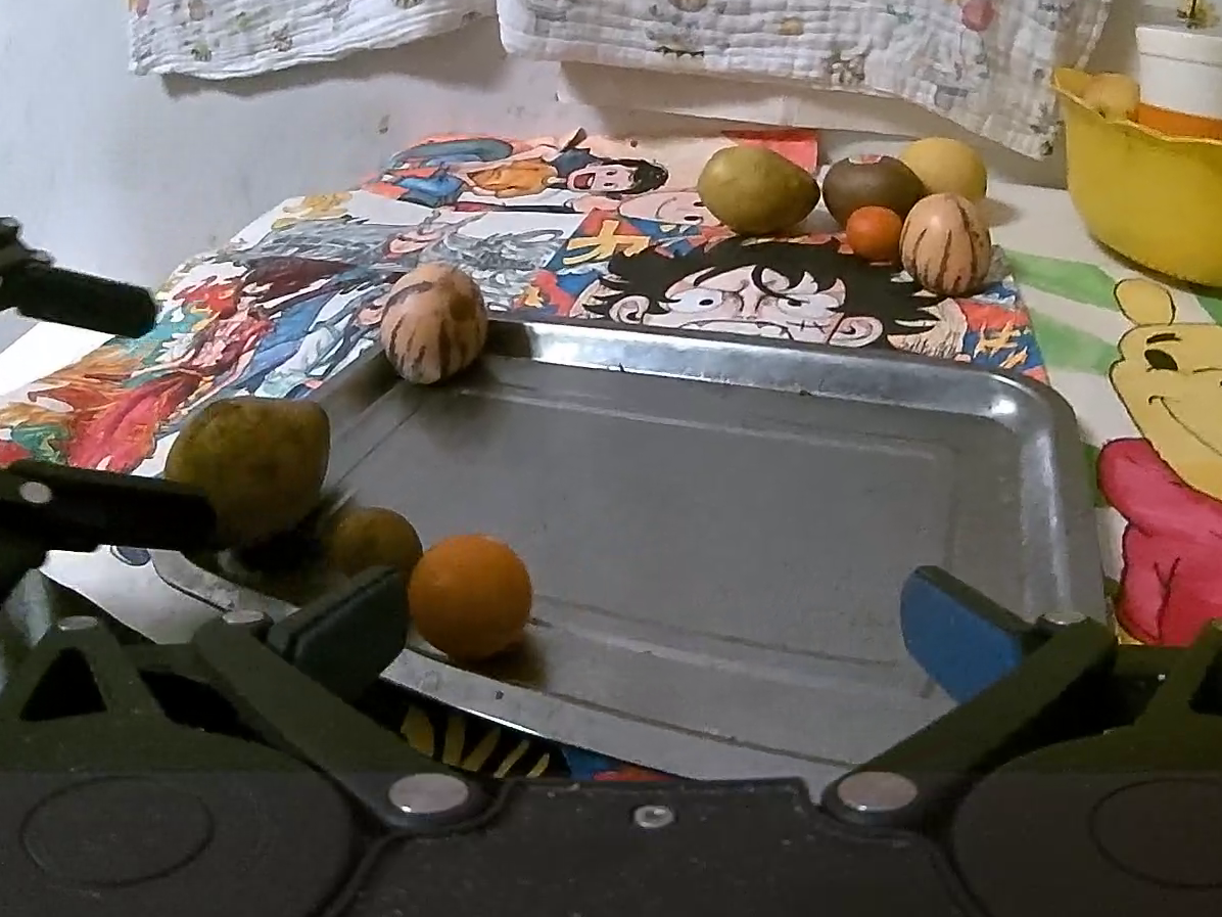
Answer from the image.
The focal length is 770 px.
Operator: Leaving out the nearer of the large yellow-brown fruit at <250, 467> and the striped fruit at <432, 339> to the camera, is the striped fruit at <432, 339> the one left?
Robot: yes
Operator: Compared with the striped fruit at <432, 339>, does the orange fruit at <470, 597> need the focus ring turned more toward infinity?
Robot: no
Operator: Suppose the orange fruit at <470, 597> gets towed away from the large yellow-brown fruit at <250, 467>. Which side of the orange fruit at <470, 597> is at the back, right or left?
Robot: left
